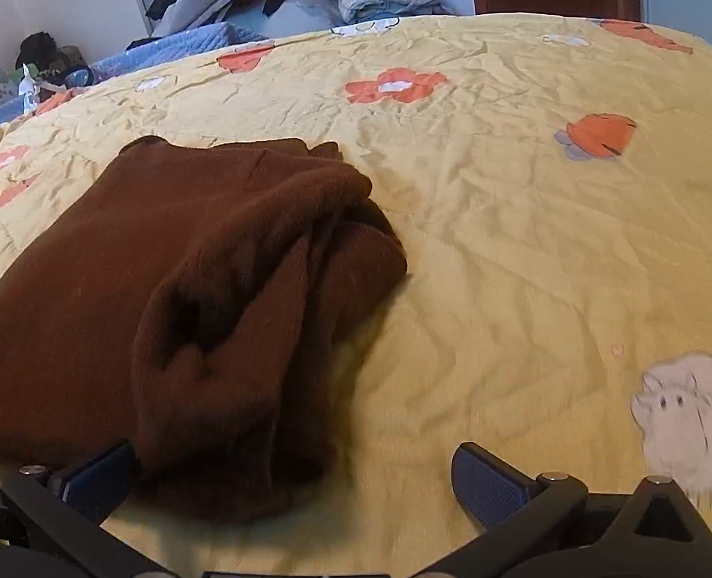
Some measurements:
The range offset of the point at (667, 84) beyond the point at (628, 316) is 189 millimetres.
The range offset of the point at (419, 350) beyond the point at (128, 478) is 72 millimetres.
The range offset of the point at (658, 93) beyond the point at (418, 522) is 218 millimetres.
